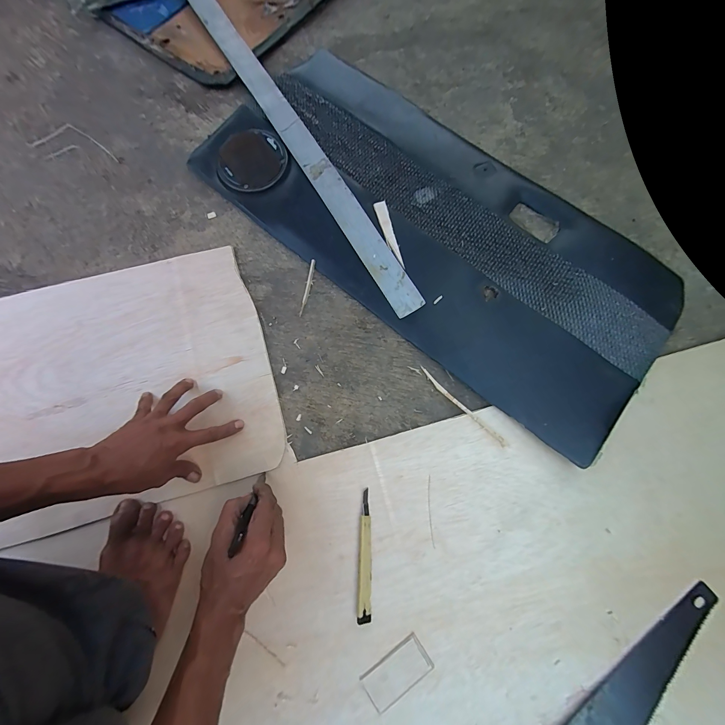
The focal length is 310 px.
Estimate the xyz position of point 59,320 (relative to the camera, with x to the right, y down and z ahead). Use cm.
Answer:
(-47.0, -6.5, 48.3)

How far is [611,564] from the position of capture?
0.43m

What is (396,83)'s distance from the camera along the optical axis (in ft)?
2.08

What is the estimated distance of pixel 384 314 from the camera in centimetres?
51.0

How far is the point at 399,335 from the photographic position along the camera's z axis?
1.654 feet

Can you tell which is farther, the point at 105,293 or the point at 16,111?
the point at 16,111

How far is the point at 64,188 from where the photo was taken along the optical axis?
540 mm

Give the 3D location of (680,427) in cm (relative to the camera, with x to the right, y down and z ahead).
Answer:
(47.8, 9.8, 46.7)

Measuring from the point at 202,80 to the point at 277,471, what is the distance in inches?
29.27

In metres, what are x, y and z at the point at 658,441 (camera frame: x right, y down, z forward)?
(0.442, 0.117, 0.465)

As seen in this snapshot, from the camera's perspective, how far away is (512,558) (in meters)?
0.43

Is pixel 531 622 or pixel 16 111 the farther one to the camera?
pixel 16 111

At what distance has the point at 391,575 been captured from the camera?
43.1 centimetres

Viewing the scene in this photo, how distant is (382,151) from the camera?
1.846 feet

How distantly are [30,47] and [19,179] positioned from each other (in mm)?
306

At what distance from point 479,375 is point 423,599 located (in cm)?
32.7

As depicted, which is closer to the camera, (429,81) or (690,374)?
(690,374)

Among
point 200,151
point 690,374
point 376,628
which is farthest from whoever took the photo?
point 200,151

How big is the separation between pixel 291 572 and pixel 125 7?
1.09 meters

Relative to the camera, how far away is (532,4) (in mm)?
680

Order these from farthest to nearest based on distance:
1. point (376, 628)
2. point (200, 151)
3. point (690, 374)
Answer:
point (200, 151), point (690, 374), point (376, 628)

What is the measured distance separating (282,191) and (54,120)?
0.46m

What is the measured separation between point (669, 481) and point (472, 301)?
388mm
